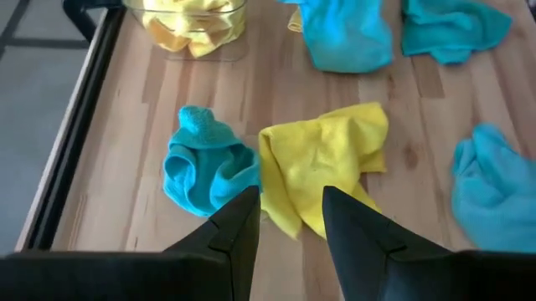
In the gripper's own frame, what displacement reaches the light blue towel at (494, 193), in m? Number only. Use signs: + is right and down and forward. (0.259, 0.100, 0.191)
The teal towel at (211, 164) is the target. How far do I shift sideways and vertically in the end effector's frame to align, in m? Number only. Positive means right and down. (-0.080, 0.066)
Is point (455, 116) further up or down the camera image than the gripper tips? up
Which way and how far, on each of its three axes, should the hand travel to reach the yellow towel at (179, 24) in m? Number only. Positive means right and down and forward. (-0.135, -0.095, 0.309)
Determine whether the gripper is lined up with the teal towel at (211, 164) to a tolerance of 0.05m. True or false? false
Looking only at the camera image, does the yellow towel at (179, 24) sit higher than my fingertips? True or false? true
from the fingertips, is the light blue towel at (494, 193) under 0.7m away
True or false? true
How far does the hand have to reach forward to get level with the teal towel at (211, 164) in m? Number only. 0.199
